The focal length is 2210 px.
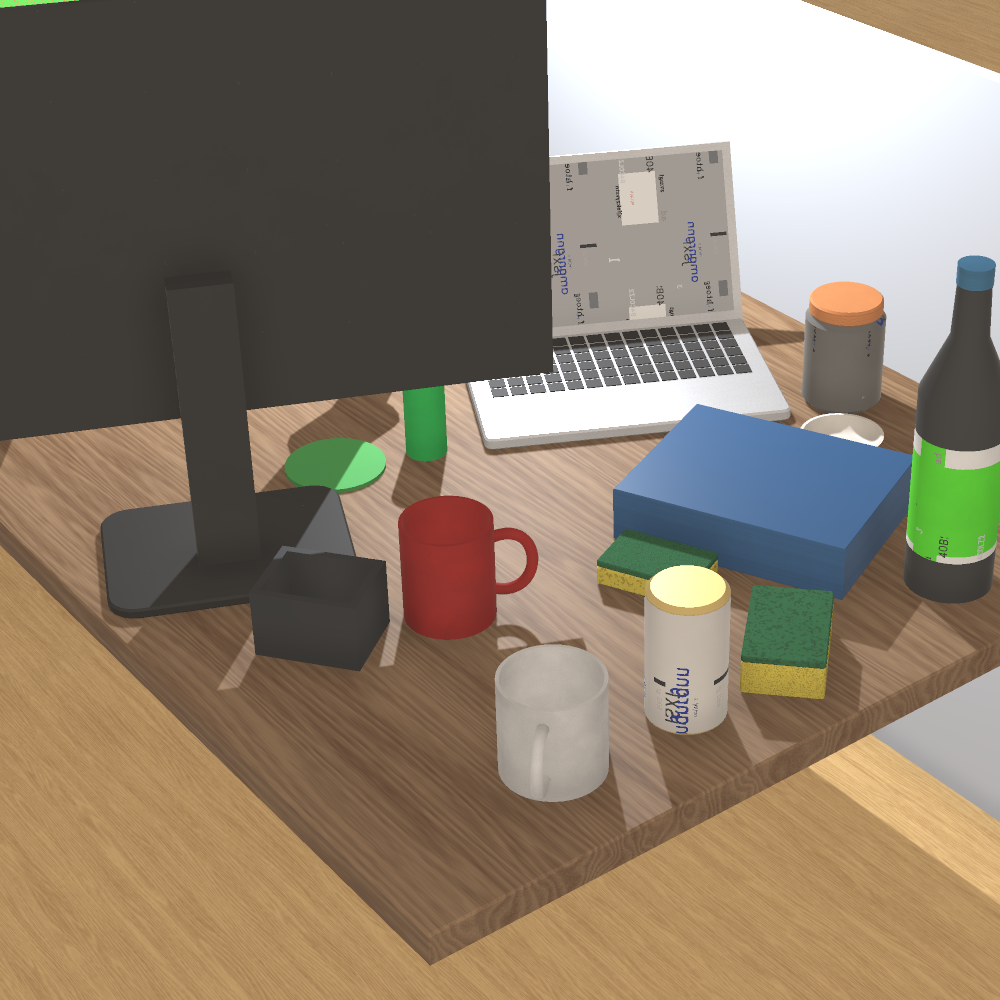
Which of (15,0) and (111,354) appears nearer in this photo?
(111,354)

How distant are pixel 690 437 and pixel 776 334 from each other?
1.065ft

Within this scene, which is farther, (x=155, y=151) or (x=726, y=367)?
(x=726, y=367)

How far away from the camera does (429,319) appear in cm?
189.8

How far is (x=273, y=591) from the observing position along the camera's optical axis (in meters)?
1.851

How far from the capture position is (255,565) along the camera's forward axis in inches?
76.63

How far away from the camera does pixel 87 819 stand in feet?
8.853

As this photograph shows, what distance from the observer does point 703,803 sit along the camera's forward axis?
1.682m

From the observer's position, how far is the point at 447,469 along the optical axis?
82.56 inches

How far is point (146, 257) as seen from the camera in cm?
181.6

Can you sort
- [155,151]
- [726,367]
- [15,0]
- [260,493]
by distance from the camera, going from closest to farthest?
[155,151]
[260,493]
[726,367]
[15,0]

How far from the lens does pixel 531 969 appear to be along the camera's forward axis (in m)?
2.455

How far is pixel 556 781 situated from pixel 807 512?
0.392 metres

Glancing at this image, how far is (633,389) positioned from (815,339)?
18.8 centimetres

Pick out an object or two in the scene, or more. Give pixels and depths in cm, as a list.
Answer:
- bottle (957, 453): 180.6 cm
- monitor (261, 240): 182.9 cm

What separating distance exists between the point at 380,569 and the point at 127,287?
31.3 cm

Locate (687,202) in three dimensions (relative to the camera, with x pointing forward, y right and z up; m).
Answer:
(2.298, 0.195, 0.309)

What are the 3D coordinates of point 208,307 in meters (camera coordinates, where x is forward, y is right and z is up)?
(1.821, -0.240, 0.159)
